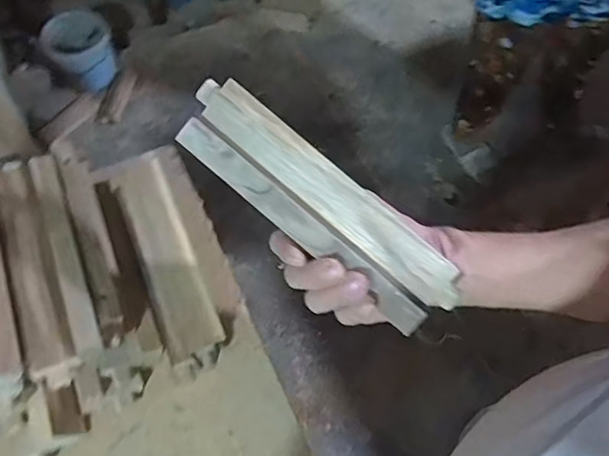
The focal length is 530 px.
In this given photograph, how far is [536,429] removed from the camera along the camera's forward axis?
12.50 inches

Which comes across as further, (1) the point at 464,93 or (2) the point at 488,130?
(2) the point at 488,130

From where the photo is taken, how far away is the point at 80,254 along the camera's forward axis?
1.614 feet

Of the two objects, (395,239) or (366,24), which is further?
(366,24)

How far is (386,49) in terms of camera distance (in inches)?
72.46

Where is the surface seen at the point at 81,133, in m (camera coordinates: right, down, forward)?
(-0.705, -0.299, 1.677)

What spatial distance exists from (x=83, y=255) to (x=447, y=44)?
1578mm

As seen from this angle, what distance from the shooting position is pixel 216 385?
21.06 inches

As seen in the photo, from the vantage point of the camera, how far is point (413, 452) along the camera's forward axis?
1.262 m

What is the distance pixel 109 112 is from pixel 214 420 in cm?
142.3

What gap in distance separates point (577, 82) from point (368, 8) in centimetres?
90.3

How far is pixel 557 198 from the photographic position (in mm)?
1561

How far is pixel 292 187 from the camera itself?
385mm

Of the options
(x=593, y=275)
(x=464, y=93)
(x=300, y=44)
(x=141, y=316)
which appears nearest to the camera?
(x=593, y=275)

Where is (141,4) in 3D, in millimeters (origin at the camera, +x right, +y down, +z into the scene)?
(-615, -844, 2008)

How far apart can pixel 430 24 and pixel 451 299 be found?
6.472ft

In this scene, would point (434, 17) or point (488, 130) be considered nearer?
point (488, 130)

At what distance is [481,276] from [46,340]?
0.365 meters

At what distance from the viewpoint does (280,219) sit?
0.375m

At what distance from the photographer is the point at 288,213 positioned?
0.375 meters

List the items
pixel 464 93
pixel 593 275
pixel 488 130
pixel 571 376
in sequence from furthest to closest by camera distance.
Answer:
pixel 488 130 → pixel 464 93 → pixel 593 275 → pixel 571 376

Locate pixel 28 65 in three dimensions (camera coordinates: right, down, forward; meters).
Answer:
(-0.848, -0.500, 1.631)

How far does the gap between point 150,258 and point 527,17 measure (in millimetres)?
919
